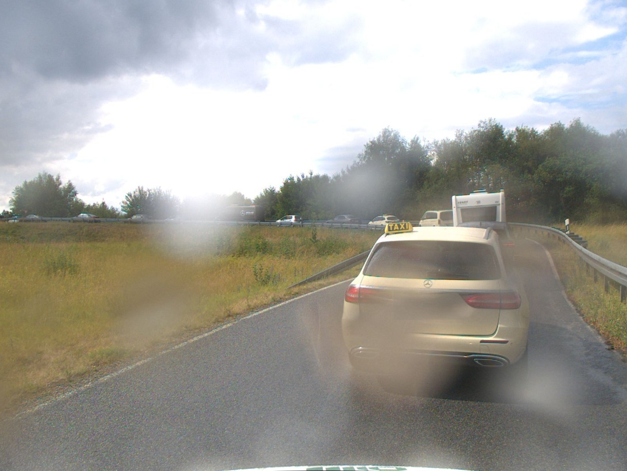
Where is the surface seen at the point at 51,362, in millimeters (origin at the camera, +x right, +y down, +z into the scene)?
(-3059, 1415, 7452)

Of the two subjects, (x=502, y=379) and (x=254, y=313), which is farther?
(x=254, y=313)

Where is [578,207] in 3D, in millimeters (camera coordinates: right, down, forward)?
(27451, -2804, 65003)

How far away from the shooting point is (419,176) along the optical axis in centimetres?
7674

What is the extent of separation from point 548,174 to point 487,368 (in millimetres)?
64788

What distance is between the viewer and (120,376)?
6526 millimetres

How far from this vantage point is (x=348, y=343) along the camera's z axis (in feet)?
19.0

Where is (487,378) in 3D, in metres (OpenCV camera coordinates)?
(1.49, 1.16, 5.39)

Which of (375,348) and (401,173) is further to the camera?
(401,173)

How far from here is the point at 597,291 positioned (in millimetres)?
12619

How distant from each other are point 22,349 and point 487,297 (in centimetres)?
607

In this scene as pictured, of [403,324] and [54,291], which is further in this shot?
[54,291]

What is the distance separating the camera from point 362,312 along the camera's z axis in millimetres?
5794

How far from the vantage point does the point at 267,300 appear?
1247 centimetres

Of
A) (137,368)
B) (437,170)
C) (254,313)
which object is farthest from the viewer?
(437,170)

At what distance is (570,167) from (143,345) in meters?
62.3

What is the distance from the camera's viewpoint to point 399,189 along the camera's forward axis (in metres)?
73.7

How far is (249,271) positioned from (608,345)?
14432 mm

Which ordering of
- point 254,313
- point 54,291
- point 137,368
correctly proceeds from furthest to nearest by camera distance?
1. point 54,291
2. point 254,313
3. point 137,368

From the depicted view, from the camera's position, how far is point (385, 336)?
18.7ft

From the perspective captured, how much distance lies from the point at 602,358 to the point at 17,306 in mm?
11649

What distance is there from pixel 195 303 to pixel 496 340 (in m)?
8.87

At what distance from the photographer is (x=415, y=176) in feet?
249
